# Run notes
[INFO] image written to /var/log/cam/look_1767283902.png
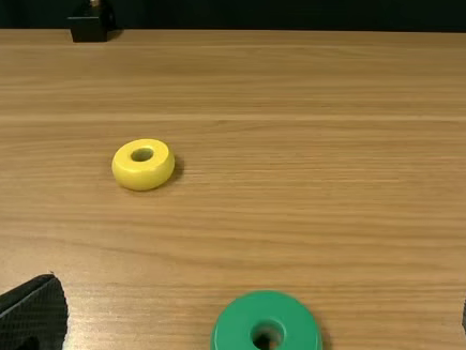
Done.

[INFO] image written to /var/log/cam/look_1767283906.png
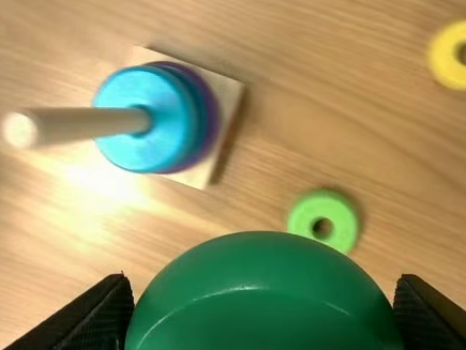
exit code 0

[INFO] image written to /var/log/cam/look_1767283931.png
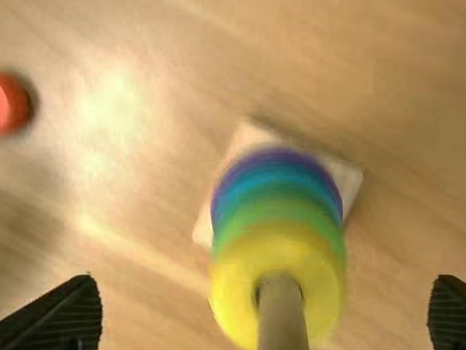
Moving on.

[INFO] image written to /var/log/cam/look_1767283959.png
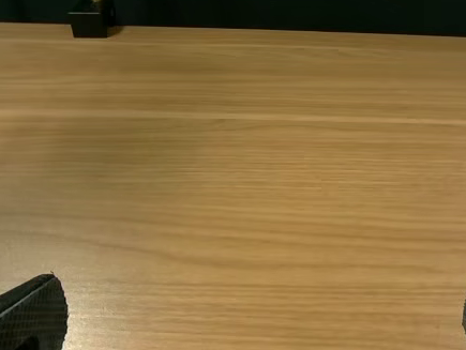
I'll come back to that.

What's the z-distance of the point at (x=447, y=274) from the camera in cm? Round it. 27
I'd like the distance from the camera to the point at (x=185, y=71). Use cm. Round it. 49
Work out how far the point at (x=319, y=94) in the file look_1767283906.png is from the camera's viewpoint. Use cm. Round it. 30
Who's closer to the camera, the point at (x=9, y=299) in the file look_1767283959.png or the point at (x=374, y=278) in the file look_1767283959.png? point at (x=9, y=299) in the file look_1767283959.png
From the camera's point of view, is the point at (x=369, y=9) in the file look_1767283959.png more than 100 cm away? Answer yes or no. No
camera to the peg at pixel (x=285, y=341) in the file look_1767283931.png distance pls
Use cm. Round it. 11
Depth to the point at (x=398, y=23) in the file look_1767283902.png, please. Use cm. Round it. 65
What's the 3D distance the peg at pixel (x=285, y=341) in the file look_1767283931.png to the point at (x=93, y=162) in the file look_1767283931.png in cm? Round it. 21
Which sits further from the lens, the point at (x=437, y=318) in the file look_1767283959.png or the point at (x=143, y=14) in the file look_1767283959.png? point at (x=143, y=14) in the file look_1767283959.png
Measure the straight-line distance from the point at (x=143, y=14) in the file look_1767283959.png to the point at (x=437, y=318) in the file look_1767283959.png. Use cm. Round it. 64
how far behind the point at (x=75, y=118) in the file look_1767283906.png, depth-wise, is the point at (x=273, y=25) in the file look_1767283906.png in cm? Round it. 13
